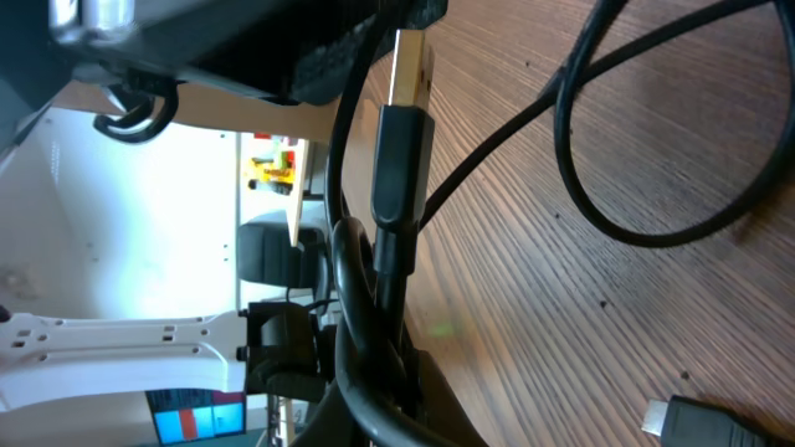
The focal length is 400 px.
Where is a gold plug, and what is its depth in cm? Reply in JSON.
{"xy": [413, 62], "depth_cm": 8.5}
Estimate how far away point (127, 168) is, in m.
2.378
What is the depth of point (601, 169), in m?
0.201
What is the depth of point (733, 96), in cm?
14.7
